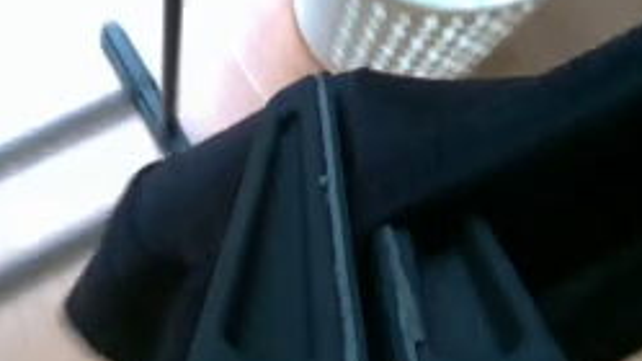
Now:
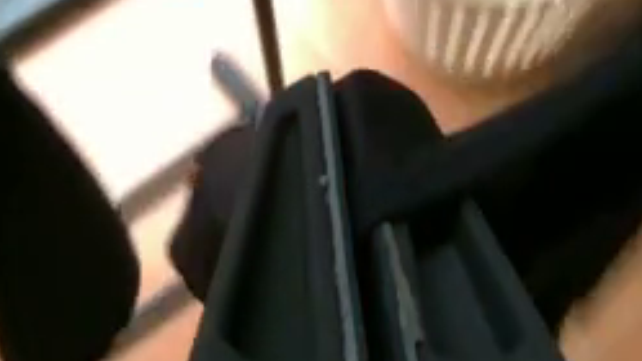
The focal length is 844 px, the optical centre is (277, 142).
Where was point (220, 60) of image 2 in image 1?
[112, 32]
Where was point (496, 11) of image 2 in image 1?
[417, 18]
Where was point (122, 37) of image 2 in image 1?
out of view
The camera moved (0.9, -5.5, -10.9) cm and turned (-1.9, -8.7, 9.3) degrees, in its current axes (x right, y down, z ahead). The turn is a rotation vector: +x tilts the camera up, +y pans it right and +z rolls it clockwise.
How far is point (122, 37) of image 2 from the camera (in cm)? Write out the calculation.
Same point in image 1: out of view, so can't triangulate
Depth ≈ 150.4 cm
